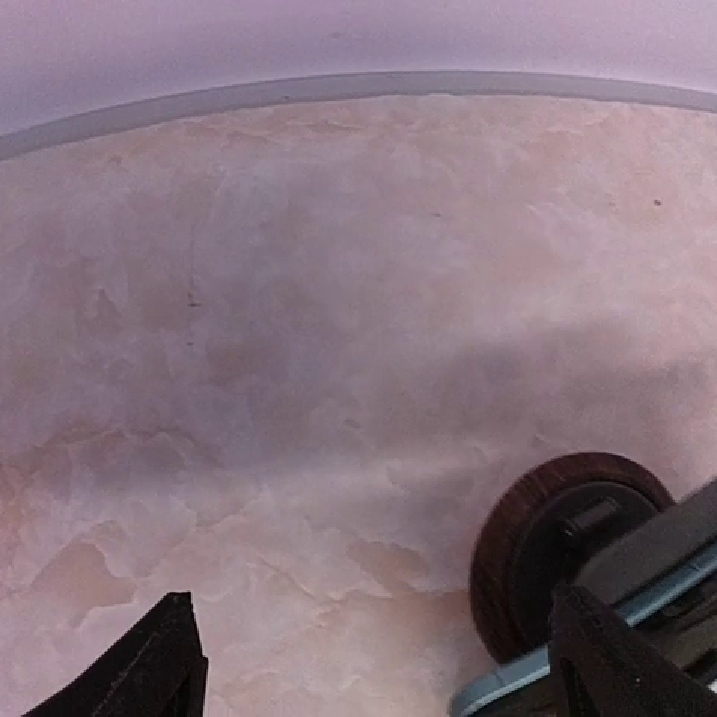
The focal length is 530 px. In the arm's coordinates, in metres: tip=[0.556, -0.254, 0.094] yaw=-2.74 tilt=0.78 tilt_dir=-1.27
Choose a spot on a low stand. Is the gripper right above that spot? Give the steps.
Low stand: pixel (536, 541)
Spot straight below the gripper: (350, 580)
Error right in the picture ≈ 0.062 m
Error up in the picture ≈ 0.011 m
Picture right, in the arm's axes = (cos(yaw), sin(yaw)) = (cos(-2.74), sin(-2.74)) = (-0.920, -0.391)
Picture up, in the arm's axes = (-sin(yaw), cos(yaw)) = (0.391, -0.920)
Move = error right × picture right + error up × picture up = 0.062 × (-0.920, -0.391) + 0.011 × (0.391, -0.920) = (-0.053, -0.034) m
Goal = tip + move = (0.556, -0.254) + (-0.053, -0.034) = (0.503, -0.288) m
Distance to move = √((-0.053)² + (-0.034)²) = 0.063 m
Lined up (within 0.02 m)? 0.063 ≥ 0.02, so no
